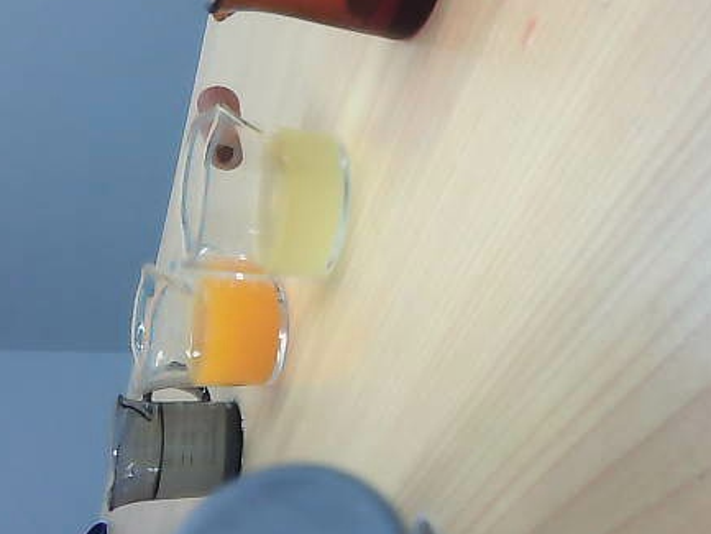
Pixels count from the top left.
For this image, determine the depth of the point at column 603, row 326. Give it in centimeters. 14.4 cm
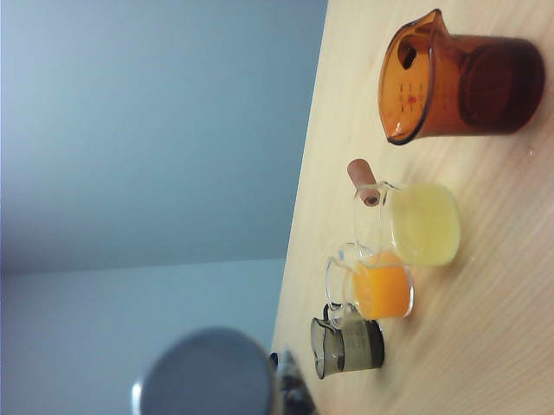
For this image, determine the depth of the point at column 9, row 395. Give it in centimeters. 225.6 cm
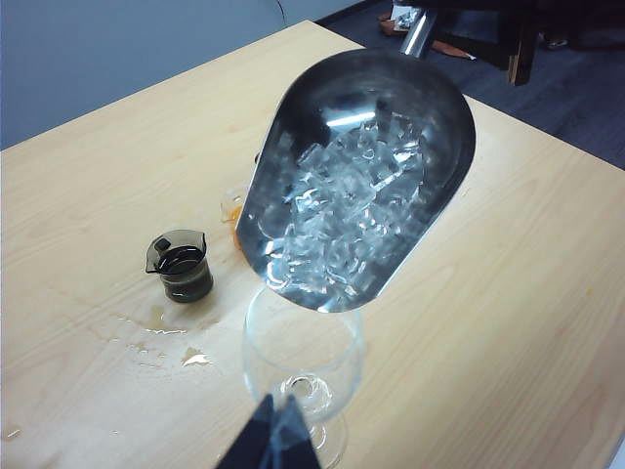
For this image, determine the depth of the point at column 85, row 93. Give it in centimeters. 179.7 cm
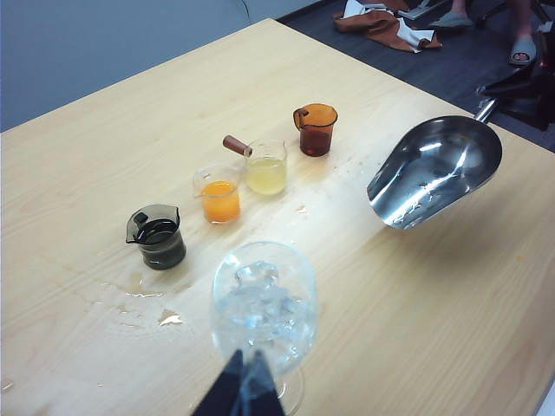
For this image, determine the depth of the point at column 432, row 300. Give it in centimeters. 46.5 cm
